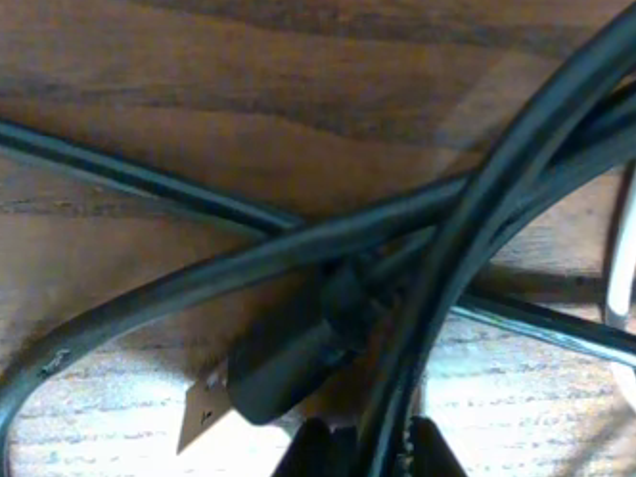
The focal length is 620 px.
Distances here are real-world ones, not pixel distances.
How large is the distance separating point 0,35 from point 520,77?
62mm

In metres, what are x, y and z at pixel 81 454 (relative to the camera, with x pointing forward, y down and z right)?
(0.099, 0.033, -0.036)

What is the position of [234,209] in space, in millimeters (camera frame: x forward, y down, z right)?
(81, -4, -10)

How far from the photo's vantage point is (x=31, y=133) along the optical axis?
76 mm

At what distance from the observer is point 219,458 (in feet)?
0.327

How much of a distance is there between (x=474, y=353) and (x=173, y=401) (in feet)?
0.150

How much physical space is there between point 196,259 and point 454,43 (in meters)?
0.044

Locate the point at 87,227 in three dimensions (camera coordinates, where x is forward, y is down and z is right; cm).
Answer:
(8.3, -0.2, -3.0)

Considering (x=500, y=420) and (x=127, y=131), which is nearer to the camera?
(x=127, y=131)

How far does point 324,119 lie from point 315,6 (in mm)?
13

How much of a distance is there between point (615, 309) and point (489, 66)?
42 mm

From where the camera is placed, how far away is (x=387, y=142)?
0.080 m

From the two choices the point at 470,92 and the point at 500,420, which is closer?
the point at 470,92

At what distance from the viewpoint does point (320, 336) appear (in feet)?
0.273

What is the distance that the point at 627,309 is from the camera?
90 millimetres

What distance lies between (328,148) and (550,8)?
0.032m

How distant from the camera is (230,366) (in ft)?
0.297

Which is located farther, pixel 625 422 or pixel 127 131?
pixel 625 422

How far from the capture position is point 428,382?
0.095 metres

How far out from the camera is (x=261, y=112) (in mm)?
78

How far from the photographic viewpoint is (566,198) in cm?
8.2
